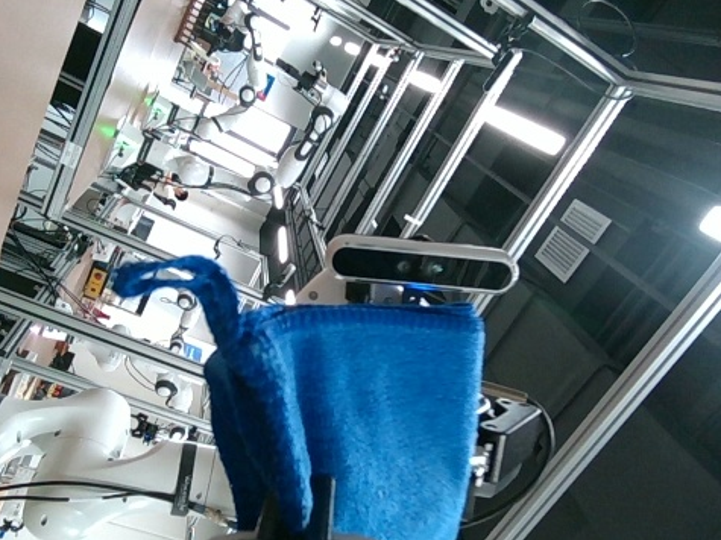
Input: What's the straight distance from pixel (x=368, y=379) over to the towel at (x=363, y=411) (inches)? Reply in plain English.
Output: Measured in 3D, the distance from pixel (x=368, y=379) to the towel at (x=363, y=411) is 0.4 inches.
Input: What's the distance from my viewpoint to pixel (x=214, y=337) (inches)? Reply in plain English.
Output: From the viewpoint of this photo, pixel (x=214, y=337) is 5.7 inches away.
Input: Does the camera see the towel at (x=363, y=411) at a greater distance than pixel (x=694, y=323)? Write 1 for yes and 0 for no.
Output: 0
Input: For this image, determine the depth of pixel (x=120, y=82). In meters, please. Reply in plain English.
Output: In this image, the depth of pixel (x=120, y=82) is roughly 2.051 meters.
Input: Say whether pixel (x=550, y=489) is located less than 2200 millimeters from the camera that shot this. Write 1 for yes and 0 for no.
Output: 1
